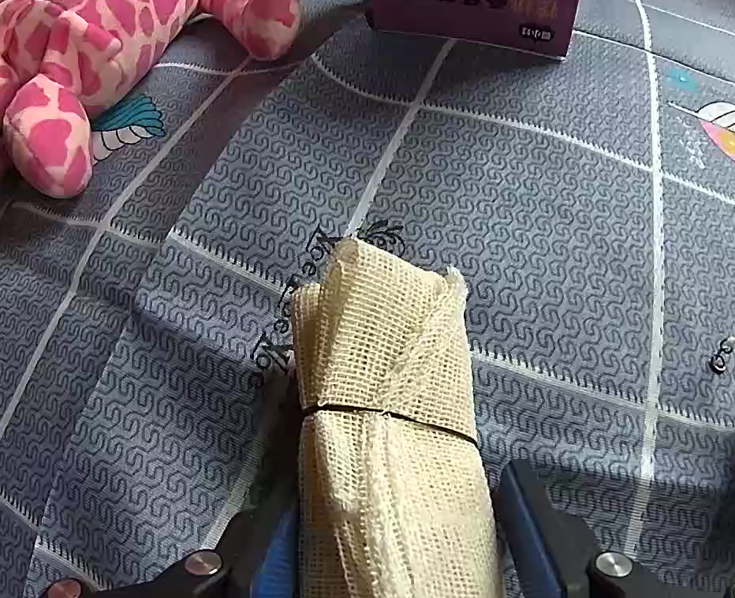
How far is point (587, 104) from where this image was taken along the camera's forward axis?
188 mm

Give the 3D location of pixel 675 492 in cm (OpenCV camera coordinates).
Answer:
(8.2, 5.0, 10.2)

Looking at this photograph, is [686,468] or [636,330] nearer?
[686,468]

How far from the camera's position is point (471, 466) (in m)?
0.099

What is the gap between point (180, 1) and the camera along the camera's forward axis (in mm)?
208

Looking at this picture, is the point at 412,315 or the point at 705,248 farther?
the point at 705,248

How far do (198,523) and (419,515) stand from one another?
6.0 cm

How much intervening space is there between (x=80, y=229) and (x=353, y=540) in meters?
0.159

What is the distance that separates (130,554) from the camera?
102mm

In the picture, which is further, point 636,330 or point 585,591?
point 636,330

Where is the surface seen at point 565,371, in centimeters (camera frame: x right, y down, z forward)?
(5.5, 2.0, 12.7)

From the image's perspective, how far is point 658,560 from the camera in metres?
0.095

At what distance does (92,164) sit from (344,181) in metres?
0.120

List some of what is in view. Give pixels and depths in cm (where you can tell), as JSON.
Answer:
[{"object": "rolled cream mesh cloth", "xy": [393, 461]}, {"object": "pink spotted plush", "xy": [94, 20], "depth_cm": 16.4}]

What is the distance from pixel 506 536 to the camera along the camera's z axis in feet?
0.310

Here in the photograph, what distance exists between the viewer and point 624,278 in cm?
14.2

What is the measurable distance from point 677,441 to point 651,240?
0.242ft

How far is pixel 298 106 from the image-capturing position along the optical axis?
7.11 inches
